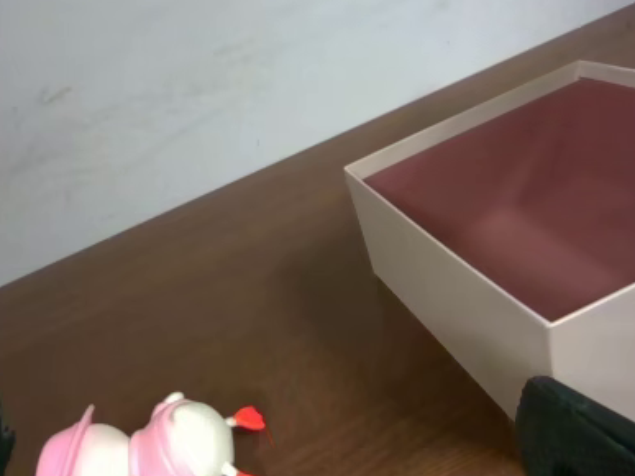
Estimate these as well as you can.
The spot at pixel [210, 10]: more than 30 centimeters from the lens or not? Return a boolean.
True
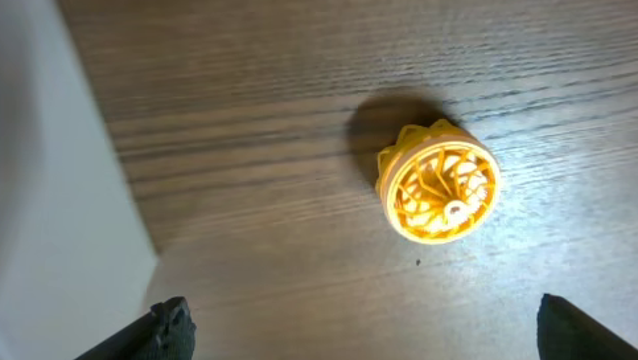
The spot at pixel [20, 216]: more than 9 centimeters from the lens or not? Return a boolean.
True
